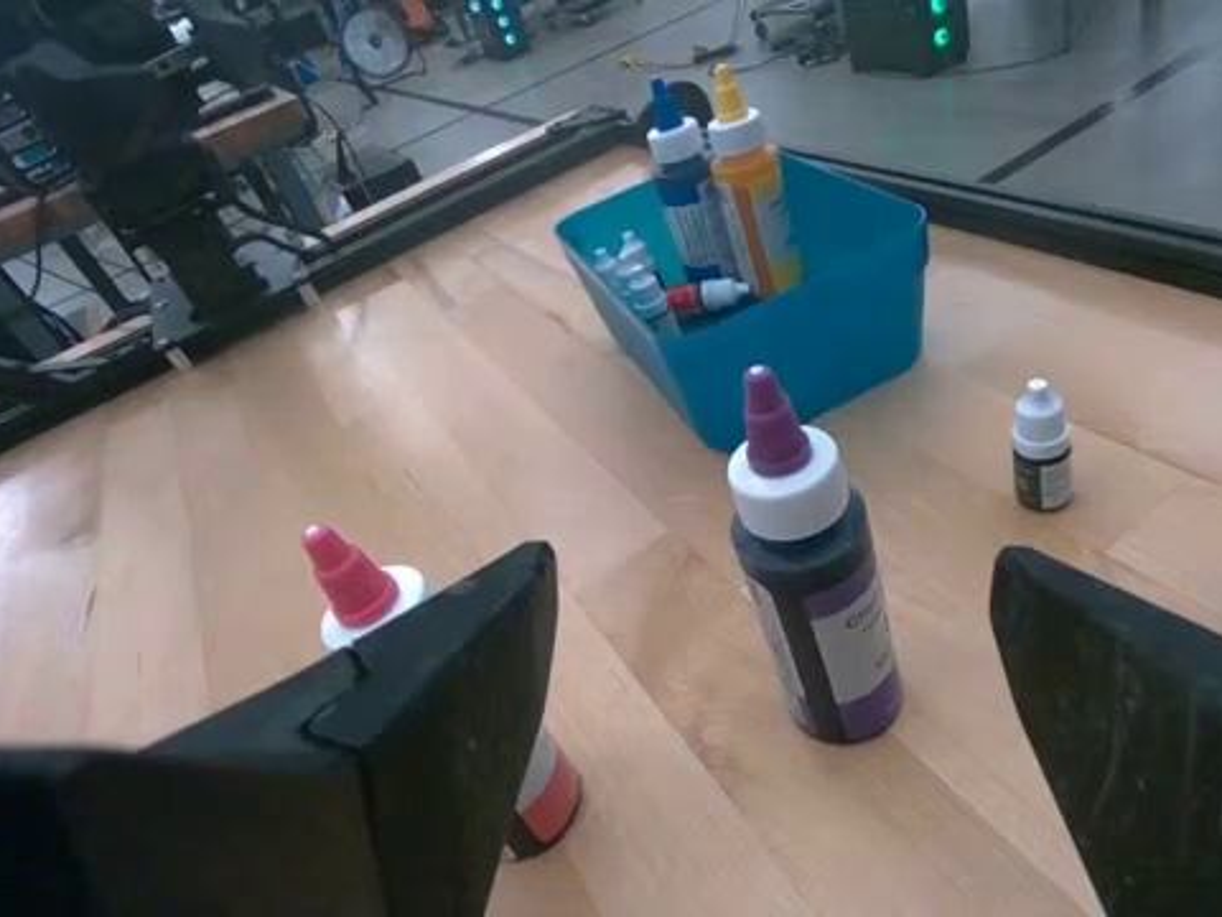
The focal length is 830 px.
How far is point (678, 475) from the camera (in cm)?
35.9
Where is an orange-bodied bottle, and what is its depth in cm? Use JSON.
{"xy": [744, 156], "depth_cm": 40.6}
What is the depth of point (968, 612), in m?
0.261
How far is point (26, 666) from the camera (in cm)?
38.7
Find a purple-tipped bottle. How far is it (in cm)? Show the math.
Location: (808, 574)
Opposite edges: (742, 568), (871, 541)
Span in pixels = √((871 - 742)² + (568 - 541)²) = 132 px
Actual span ≈ 3.2 cm
Depth = focal length · actual span / span in pixels = 830 · 3.2 / 132 = 20.1 cm
